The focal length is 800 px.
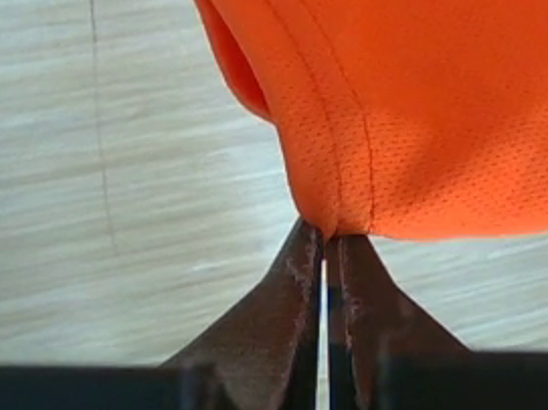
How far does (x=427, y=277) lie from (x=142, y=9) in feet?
0.555

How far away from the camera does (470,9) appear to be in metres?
0.203

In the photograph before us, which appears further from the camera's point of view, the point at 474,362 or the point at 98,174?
the point at 98,174

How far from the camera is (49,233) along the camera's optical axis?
0.269m

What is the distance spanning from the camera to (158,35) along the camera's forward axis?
0.742 feet

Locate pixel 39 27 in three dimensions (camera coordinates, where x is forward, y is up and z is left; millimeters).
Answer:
(217, 48, 63)

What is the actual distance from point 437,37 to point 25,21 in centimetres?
11.0

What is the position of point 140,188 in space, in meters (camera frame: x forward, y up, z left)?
(0.263, 0.006, 0.043)

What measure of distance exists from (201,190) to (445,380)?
9.36 inches

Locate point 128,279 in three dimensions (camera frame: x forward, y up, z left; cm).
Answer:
(29.2, -2.6, 5.1)

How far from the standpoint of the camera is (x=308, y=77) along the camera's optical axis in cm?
14.2

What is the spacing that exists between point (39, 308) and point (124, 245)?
0.133ft

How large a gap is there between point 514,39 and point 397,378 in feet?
0.599

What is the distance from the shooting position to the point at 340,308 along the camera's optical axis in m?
0.098

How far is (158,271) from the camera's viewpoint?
292mm

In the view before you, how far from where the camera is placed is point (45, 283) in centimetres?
28.4

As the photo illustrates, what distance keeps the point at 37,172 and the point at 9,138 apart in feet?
0.051

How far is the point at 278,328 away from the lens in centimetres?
9.1

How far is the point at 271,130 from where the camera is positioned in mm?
258

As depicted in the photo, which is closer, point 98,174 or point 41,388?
point 41,388
